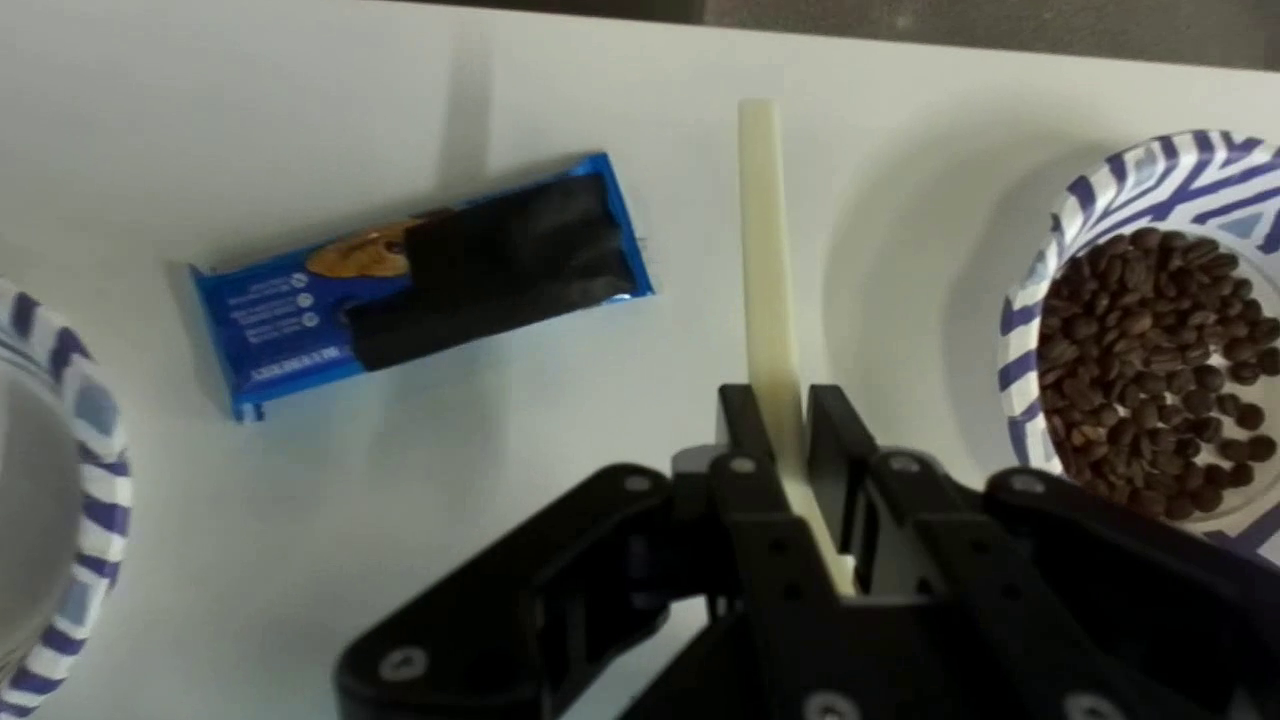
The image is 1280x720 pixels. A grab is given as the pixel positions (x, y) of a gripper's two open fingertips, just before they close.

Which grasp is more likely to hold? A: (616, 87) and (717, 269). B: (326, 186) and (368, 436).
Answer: B

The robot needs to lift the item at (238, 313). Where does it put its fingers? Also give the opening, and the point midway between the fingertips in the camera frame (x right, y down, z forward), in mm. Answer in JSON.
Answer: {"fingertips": [[400, 194], [460, 384]], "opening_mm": 64, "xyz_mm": [-68, -24, 233]}

